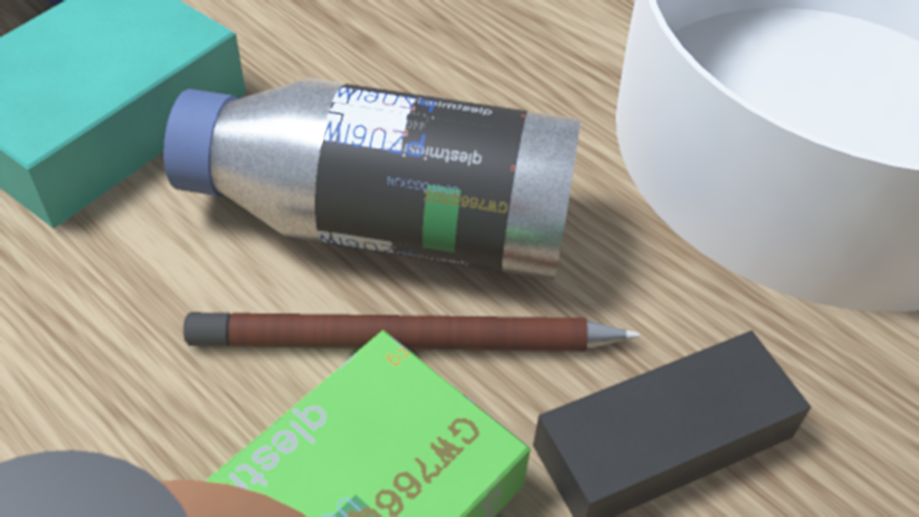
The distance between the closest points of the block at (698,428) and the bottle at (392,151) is 3.7 cm.
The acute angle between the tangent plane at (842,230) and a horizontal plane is 89 deg.
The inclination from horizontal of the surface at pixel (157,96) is 90 deg.
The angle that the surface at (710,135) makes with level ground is 90 deg.
